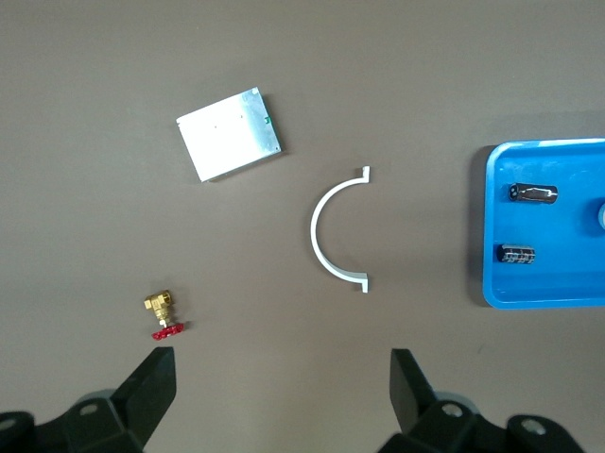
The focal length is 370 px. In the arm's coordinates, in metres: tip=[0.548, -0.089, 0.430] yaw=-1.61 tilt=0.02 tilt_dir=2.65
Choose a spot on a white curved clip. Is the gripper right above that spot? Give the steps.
White curved clip: at (357, 277)
Where the gripper would land: (302, 239)
Gap right in the picture: about 0.088 m
Gap up in the picture: about -0.061 m
Picture right, in the arm's axes = (cos(yaw), sin(yaw)) = (cos(-1.61), sin(-1.61)) = (-0.039, -0.999)
Picture up, in the arm's axes = (-sin(yaw), cos(yaw)) = (0.999, -0.039)
Move = gap right * picture right + gap up * picture up = 0.088 * (-0.039, -0.999) + (-0.061) * (0.999, -0.039) = (-0.064, -0.086) m
Goal = tip + move = (0.548, -0.089) + (-0.064, -0.086) = (0.484, -0.175) m
Length of the move = sqrt((-0.064)^2 + (-0.086)^2) = 0.107 m
Lined up (within 0.02 m)? 0.107 >= 0.02, so no
